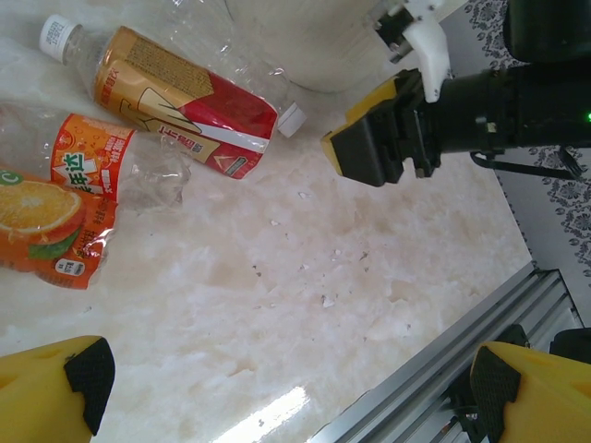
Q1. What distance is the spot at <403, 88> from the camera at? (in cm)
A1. 27.9

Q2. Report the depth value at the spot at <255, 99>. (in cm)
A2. 31.0

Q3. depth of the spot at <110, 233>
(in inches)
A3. 9.0

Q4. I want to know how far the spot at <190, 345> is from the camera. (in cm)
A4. 28.9

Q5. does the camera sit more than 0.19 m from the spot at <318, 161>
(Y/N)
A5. Y.

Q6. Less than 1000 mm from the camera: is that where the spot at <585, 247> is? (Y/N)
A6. Y.

